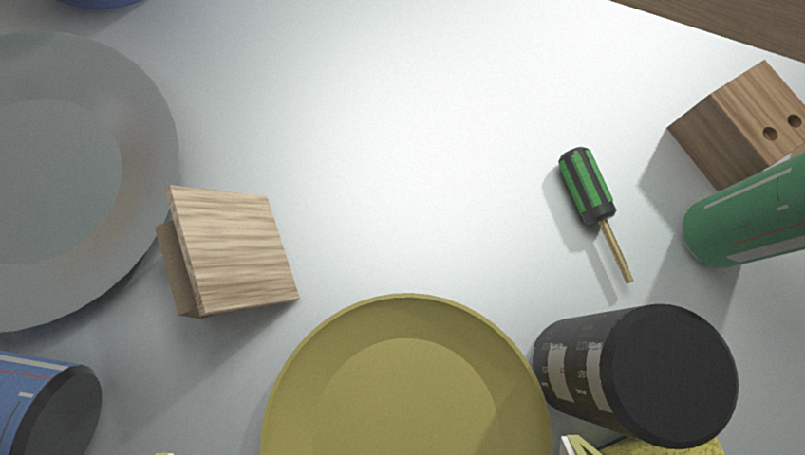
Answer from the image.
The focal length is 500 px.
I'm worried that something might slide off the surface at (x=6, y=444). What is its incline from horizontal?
Roughly 3°
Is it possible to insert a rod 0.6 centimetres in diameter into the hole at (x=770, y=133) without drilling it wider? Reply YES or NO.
YES
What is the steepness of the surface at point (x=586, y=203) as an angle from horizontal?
Roughly 52°
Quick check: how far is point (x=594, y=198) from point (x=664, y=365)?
Roughly 14.9 centimetres
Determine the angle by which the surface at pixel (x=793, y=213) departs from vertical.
Roughly 0°
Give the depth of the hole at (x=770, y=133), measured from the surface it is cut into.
Roughly 0.7 centimetres
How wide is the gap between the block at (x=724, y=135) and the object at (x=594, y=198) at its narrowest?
Roughly 7.4 centimetres
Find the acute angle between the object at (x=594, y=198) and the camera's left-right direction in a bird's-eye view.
Roughly 71°
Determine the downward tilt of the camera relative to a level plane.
Roughly 76°
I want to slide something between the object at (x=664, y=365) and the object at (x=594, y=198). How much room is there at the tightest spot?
Roughly 3.4 centimetres
